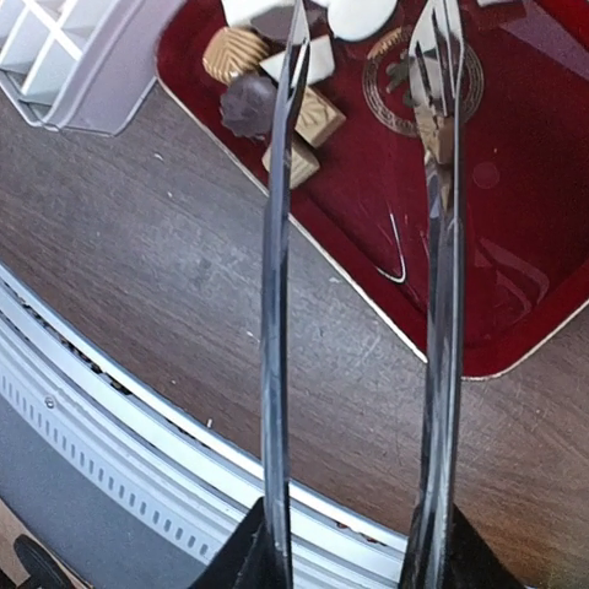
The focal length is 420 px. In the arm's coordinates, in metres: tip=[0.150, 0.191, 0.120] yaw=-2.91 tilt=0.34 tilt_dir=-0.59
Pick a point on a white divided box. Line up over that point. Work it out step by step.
White divided box: at (88, 54)
Spot straight below the gripper: (407, 366)
Gap right in the image ≈ -0.135 m
Gap up in the image ≈ 0.156 m
Image right, in the arm's axes = (cos(yaw), sin(yaw)) = (cos(-2.91), sin(-2.91)) = (-0.973, -0.230)
Image up, in the arm's axes = (-sin(yaw), cos(yaw)) = (0.230, -0.973)
Move = gap right * image right + gap up * image up = -0.135 * (-0.973, -0.230) + 0.156 * (0.230, -0.973) = (0.167, -0.121) m
Goal = tip + move = (0.150, 0.191) + (0.167, -0.121) = (0.317, 0.070) m
Distance to move = sqrt(0.167^2 + (-0.121)^2) = 0.206 m
Already lined up (within 0.02 m)? 0.206 >= 0.02, so no
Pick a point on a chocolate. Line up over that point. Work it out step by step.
Chocolate: at (249, 97)
Spot straight below the gripper: (407, 366)
Gap right in the image ≈ -0.065 m
Gap up in the image ≈ 0.127 m
Image right, in the arm's axes = (cos(yaw), sin(yaw)) = (cos(-2.91), sin(-2.91)) = (-0.973, -0.230)
Image up, in the arm's axes = (-sin(yaw), cos(yaw)) = (0.230, -0.973)
Move = gap right * image right + gap up * image up = -0.065 * (-0.973, -0.230) + 0.127 * (0.230, -0.973) = (0.092, -0.109) m
Goal = tip + move = (0.150, 0.191) + (0.092, -0.109) = (0.242, 0.082) m
Distance to move = sqrt(0.092^2 + (-0.109)^2) = 0.143 m
Already lined up (within 0.02 m)? 0.143 >= 0.02, so no
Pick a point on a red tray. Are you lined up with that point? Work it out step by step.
Red tray: at (584, 144)
Spot straight below the gripper: (407, 366)
Gap right in the image ≈ 0.083 m
Gap up in the image ≈ 0.106 m
Image right, in the arm's axes = (cos(yaw), sin(yaw)) = (cos(-2.91), sin(-2.91)) = (-0.973, -0.230)
Image up, in the arm's axes = (-sin(yaw), cos(yaw)) = (0.230, -0.973)
Move = gap right * image right + gap up * image up = 0.083 * (-0.973, -0.230) + 0.106 * (0.230, -0.973) = (-0.056, -0.122) m
Goal = tip + move = (0.150, 0.191) + (-0.056, -0.122) = (0.094, 0.069) m
Distance to move = sqrt((-0.056)^2 + (-0.122)^2) = 0.134 m
Lined up (within 0.02 m)? 0.134 >= 0.02, so no
